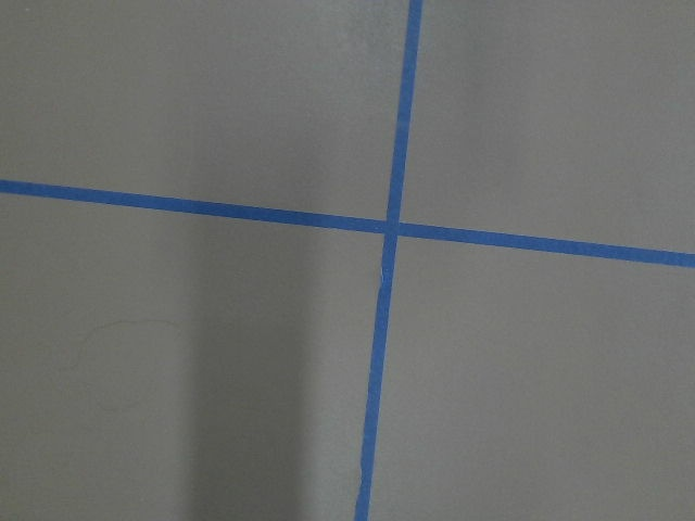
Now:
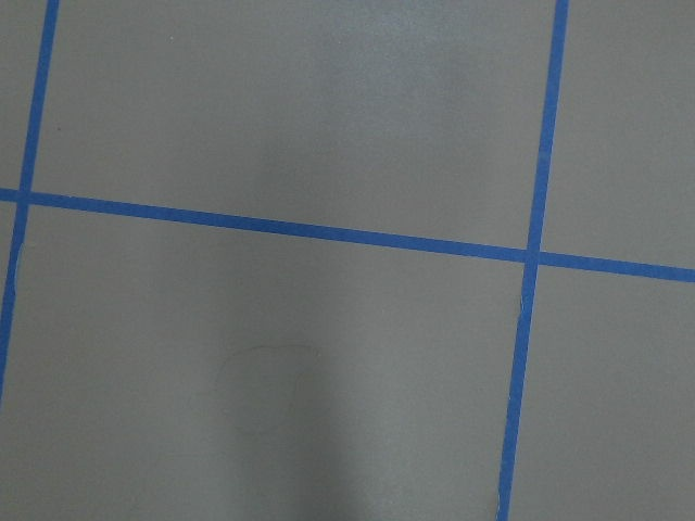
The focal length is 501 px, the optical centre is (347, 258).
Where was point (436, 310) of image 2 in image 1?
[295, 284]
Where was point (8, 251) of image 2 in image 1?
out of view
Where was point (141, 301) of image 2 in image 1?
[2, 278]
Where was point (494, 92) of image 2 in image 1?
[352, 62]
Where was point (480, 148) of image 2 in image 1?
[339, 118]
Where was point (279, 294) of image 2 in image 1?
[139, 270]
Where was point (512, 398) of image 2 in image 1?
[372, 371]
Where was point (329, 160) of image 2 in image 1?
[187, 133]
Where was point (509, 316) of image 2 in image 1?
[369, 288]
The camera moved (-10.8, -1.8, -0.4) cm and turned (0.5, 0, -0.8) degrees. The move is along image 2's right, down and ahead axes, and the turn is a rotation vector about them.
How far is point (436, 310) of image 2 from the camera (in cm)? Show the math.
In image 1: (295, 284)
Lens distortion: small
Without the rotation = (295, 284) rotated by (-0.5, 0, 0.8) degrees = (295, 288)
Shift in x = 295 - 436 = -141 px
Pixels from centre = 295 - 347 = -52 px
Depth = (focal length · move right - pixels from centre · move ahead) / shift = (501 · (-10.8) - (-52) · (-0.4)) / (-141) = (-5410.8 - 20.8) / (-141) = -5431.6 / (-141) = 38.5 cm
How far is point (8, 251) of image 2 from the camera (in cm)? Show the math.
In image 1: out of view, so can't triangulate
Depth by eye ≈ 39.7 cm
